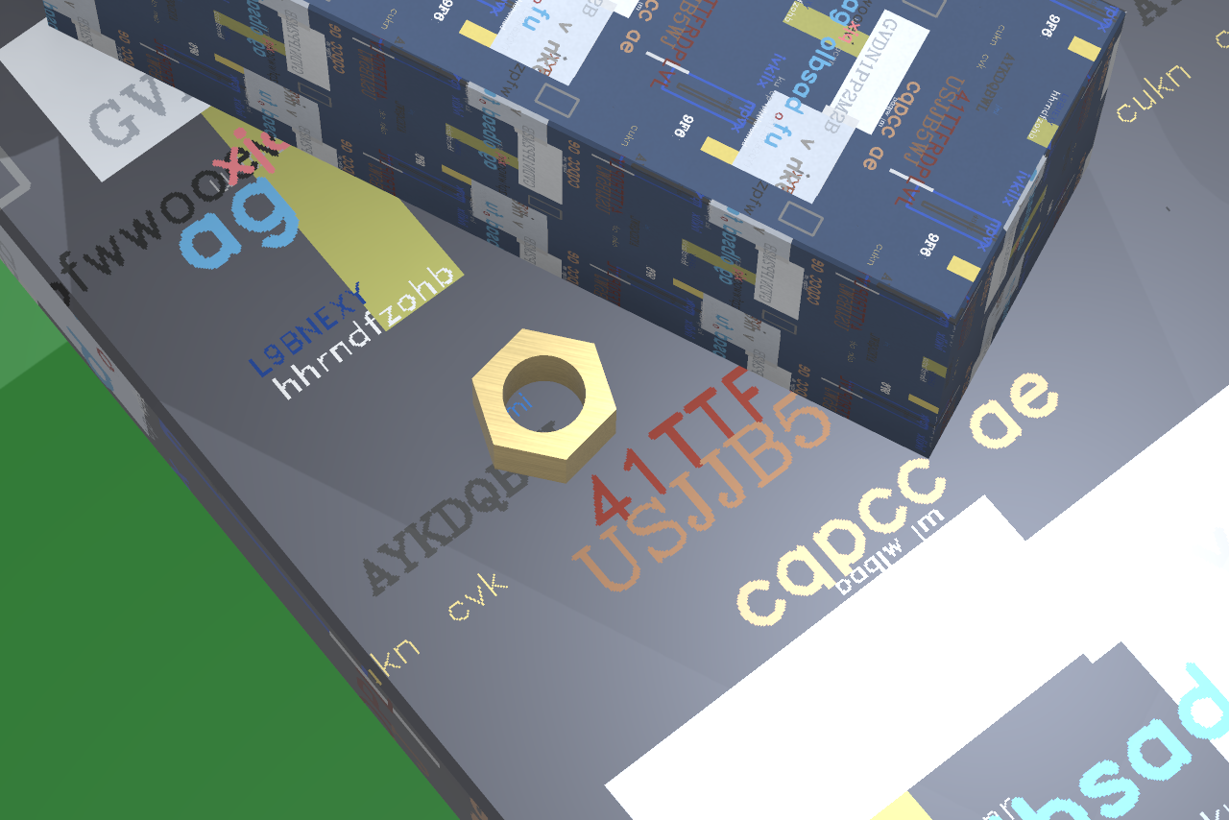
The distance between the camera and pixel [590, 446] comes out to 36.9in.
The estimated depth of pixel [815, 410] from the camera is 37.3in.
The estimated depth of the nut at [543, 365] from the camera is 37.1in.
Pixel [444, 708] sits 36.4in from the camera.
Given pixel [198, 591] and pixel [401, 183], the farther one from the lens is pixel [198, 591].
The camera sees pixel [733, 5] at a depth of 35.5in.
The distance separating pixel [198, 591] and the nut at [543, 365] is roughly 31.0in.
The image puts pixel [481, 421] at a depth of 37.0in.
